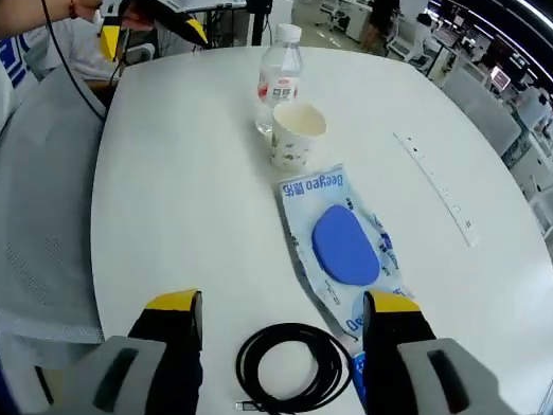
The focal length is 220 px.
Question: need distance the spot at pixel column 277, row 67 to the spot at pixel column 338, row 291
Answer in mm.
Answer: Straight line: 281 mm.

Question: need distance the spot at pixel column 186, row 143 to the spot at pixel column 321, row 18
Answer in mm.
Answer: Straight line: 4828 mm.

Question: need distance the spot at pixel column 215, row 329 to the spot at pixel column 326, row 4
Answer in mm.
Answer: Straight line: 5075 mm.

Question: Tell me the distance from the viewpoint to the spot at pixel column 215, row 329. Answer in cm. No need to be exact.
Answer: 20 cm or so.

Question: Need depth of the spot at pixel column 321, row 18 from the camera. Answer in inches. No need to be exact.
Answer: Depth: 128 in.

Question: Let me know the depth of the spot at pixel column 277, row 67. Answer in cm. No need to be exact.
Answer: Looks like 24 cm.

